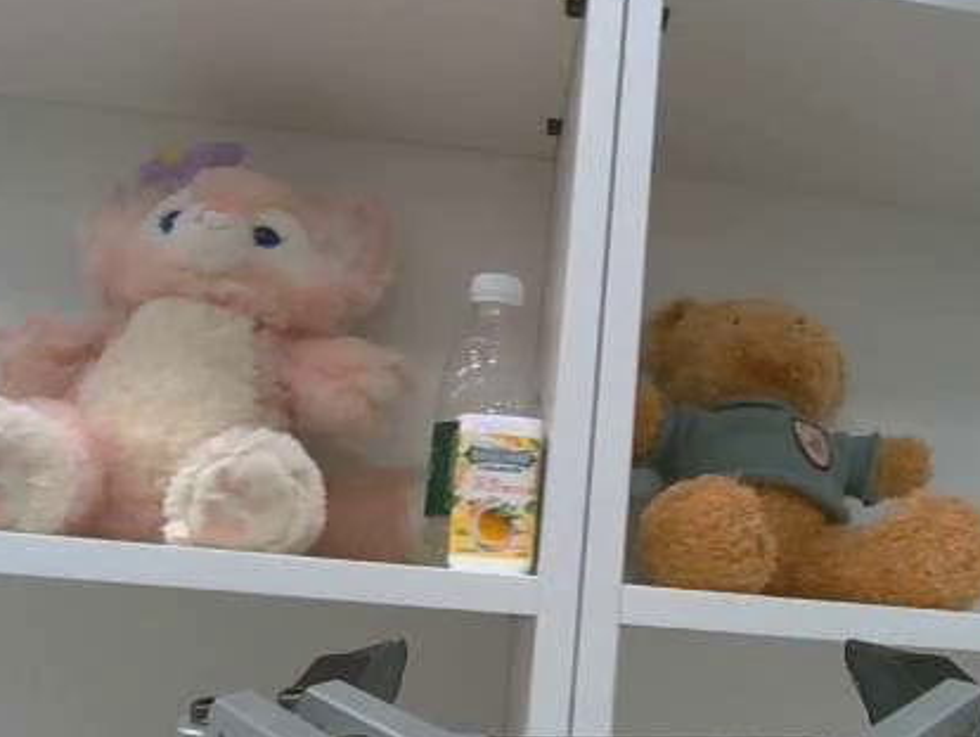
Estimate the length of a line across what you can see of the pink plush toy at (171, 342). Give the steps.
True span ≈ 22.2 cm
Endpoints: (1, 329), (400, 361)
Apparent span = √((400 − 1)² + (361 − 329)²) = 400 px
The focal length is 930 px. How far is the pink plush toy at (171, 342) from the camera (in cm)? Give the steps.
Distance = focal length × true span / apparent span = 930 × 22.2 / 400 = 51.6 cm
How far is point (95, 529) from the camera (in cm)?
49.0
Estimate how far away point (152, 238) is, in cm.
55.4
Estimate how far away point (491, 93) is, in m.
0.627
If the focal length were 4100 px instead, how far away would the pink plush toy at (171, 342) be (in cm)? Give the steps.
Distance = focal length × true span / apparent span = 4100 × 22.2 / 400 = 227.6 cm
